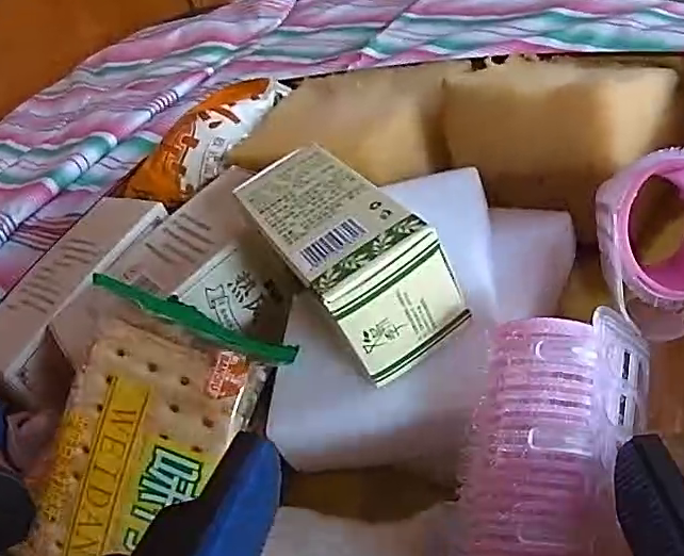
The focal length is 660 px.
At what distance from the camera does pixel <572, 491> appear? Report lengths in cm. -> around 11.3cm
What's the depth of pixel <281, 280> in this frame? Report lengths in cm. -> around 20.5cm
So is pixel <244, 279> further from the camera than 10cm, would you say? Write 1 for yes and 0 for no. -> 1
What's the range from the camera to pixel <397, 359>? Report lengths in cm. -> around 15.7cm
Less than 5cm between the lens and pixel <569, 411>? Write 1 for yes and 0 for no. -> 0
